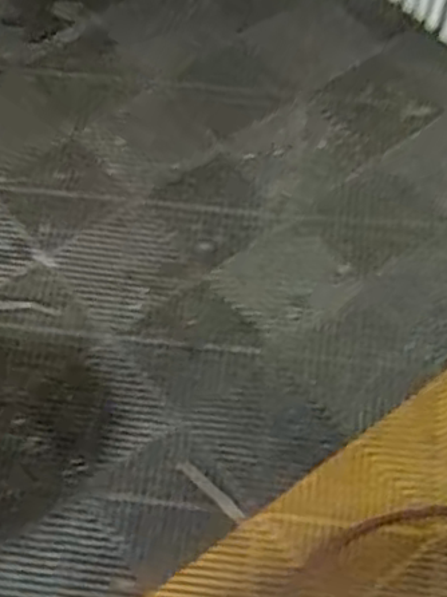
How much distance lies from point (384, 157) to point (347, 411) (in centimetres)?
49.1

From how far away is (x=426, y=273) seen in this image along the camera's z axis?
5.015 feet

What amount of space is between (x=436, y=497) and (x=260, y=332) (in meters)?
0.39

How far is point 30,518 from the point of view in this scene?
50.91 inches

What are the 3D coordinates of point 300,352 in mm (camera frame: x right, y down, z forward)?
(127, 92, 1432)

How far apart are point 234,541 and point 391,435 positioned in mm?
308

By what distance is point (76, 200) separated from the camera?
163.1 centimetres

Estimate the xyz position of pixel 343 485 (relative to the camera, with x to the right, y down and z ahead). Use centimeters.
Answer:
(18.8, 29.3, 133.1)

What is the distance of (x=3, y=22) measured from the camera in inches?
71.55

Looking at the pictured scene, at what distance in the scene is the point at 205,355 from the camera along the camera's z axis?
1439mm

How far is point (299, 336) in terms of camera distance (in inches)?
57.16

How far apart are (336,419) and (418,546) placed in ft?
0.78

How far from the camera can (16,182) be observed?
1627mm

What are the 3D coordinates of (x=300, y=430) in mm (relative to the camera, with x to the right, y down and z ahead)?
(123, 212, 1371)

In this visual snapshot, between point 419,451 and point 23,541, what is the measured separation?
2.083ft

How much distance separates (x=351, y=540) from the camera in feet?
4.21

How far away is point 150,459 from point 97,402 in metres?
0.13

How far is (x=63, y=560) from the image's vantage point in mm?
1264
